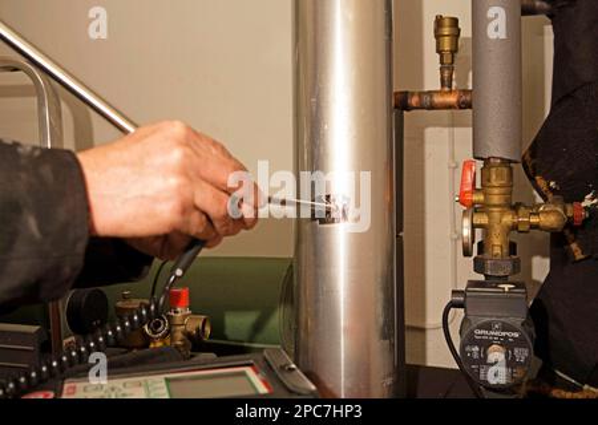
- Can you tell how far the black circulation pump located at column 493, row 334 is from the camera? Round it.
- around 1.3 m
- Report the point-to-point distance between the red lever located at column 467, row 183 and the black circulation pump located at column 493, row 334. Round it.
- around 0.2 m
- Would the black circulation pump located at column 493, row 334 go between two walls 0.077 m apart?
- no
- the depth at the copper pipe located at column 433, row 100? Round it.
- around 1.5 m
